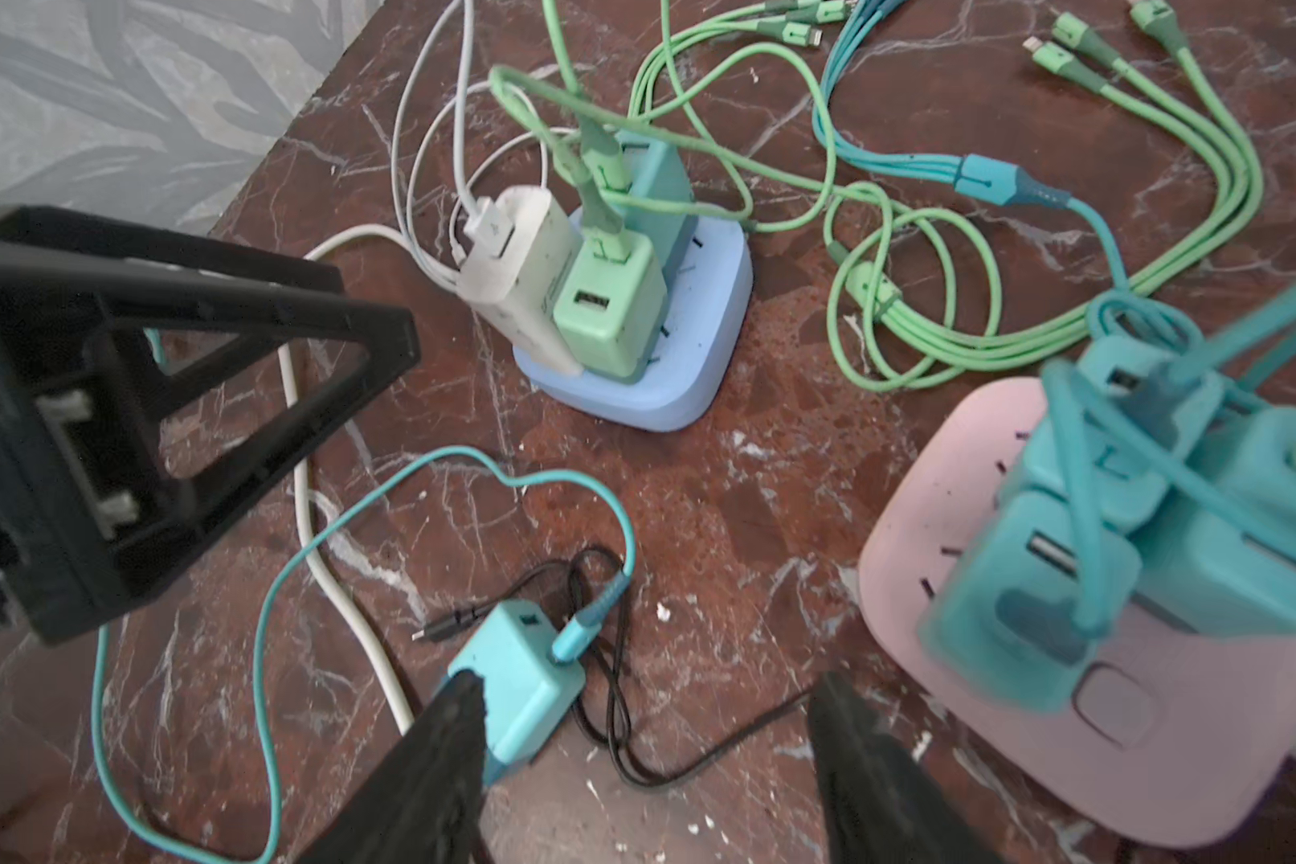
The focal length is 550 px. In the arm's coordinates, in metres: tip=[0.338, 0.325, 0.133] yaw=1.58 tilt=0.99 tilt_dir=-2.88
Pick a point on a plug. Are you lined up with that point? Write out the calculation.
Plug: at (533, 688)
Going straight down, the gripper lands at: (753, 687)
Gap right in the picture ~ -0.072 m
Gap up in the picture ~ 0.000 m
Picture right, in the arm's axes = (cos(yaw), sin(yaw)) = (cos(1.58), sin(1.58)) = (-0.009, 1.000)
Picture up, in the arm's axes = (-sin(yaw), cos(yaw)) = (-1.000, -0.009)
Move = gap right * picture right + gap up * picture up = -0.072 * (-0.009, 1.000) + 0.000 * (-1.000, -0.009) = (0.001, -0.072) m
Goal = tip + move = (0.338, 0.325) + (0.001, -0.072) = (0.339, 0.253) m
Length of the move = sqrt(0.001**2 + (-0.072)**2) = 0.072 m
Lined up (within 0.02 m)? 0.072 >= 0.02, so no
